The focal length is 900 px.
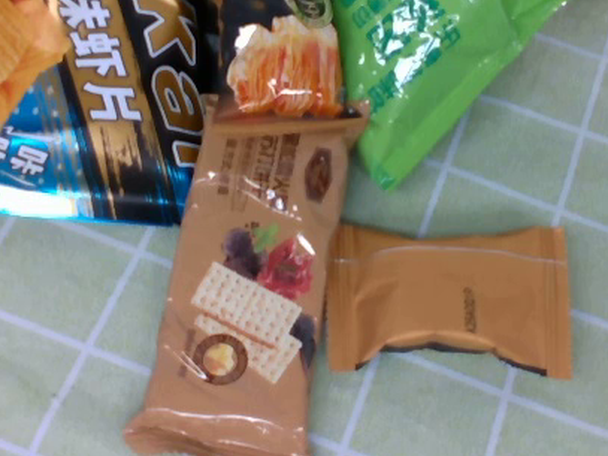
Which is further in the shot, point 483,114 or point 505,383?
point 483,114

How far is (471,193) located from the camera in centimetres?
34.6

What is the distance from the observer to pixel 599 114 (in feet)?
1.202

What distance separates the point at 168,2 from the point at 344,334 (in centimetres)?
13.7

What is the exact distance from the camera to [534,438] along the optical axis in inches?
12.14

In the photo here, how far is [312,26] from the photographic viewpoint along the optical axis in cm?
31.2

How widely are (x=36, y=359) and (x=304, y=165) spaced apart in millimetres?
111

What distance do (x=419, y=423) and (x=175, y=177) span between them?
0.121 meters

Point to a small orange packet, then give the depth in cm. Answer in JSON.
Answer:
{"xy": [447, 298], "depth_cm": 30.2}

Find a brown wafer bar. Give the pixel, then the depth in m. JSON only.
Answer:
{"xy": [248, 307], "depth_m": 0.302}

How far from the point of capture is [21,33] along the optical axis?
12.50 inches

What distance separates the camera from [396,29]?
32.2cm

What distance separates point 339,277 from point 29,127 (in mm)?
118

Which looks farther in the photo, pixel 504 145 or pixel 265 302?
pixel 504 145

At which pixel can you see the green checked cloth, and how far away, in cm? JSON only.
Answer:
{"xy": [42, 428], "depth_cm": 29.9}

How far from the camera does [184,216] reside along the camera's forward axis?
312 millimetres

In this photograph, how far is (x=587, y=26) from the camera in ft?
1.264

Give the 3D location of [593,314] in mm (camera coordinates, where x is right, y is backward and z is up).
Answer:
(106, -329, -32)

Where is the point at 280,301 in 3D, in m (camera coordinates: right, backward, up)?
(-0.008, -0.302, -0.024)
